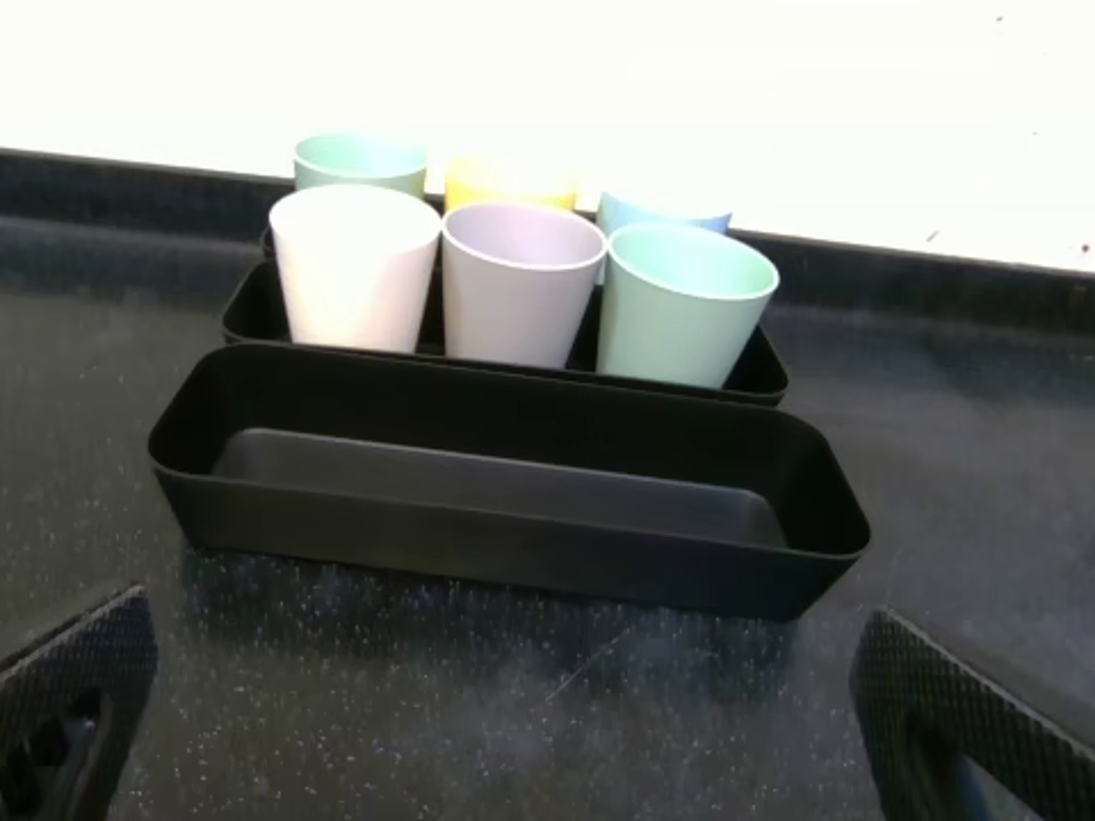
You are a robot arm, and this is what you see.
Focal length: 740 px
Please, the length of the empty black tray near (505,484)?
28.7 cm
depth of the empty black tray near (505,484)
35.4 cm
